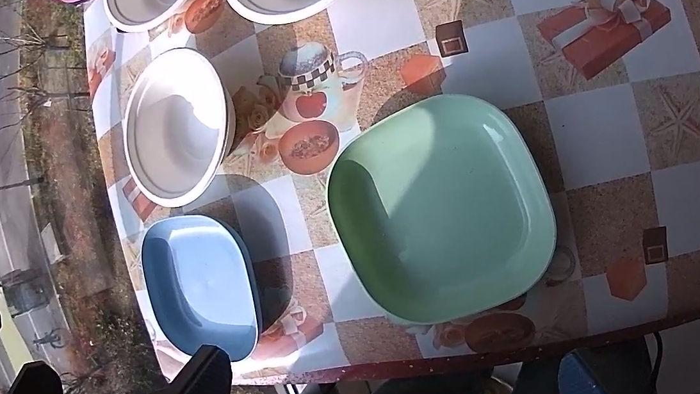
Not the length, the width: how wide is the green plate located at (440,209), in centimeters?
About 13.7 centimeters across.
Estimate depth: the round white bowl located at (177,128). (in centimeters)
It's about 29.6 centimeters away.
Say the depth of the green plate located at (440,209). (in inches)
Depth: 10.6 inches.
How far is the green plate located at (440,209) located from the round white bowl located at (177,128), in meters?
Straight line: 0.232 meters.
